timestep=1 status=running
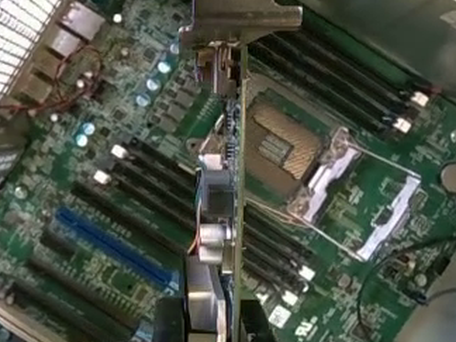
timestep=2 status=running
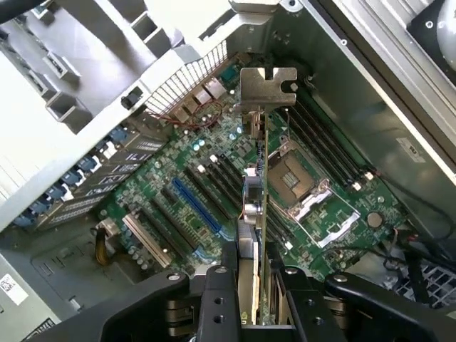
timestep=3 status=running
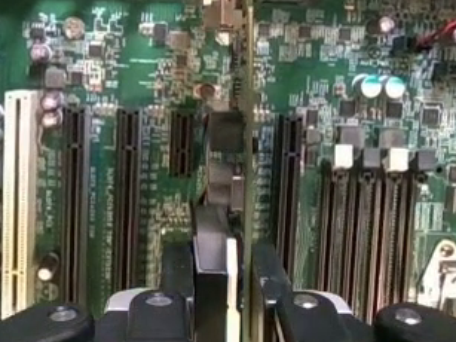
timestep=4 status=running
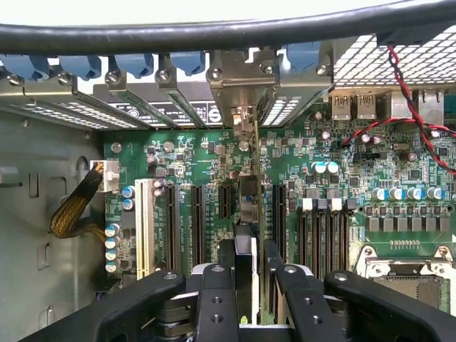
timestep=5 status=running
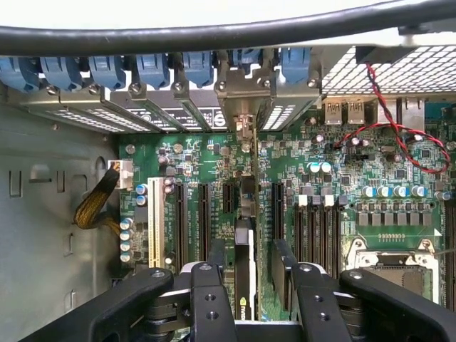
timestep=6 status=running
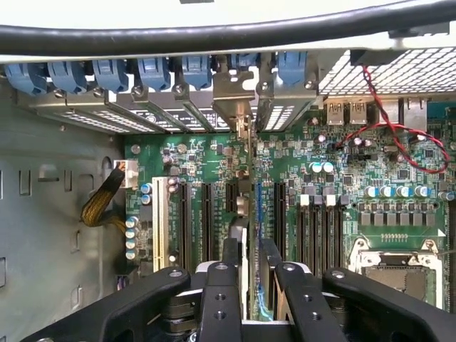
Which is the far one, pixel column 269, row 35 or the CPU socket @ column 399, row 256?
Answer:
The CPU socket @ column 399, row 256 is further away.
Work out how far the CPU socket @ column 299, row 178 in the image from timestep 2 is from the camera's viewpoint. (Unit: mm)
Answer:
368 mm, roughly.
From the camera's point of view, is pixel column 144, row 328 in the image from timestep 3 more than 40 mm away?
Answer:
yes
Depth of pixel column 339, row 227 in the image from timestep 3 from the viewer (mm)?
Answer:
It's roughly 240 mm from the lens.
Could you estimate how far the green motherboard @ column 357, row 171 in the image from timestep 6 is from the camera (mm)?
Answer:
The green motherboard @ column 357, row 171 in the image from timestep 6 sits about 235 mm away.
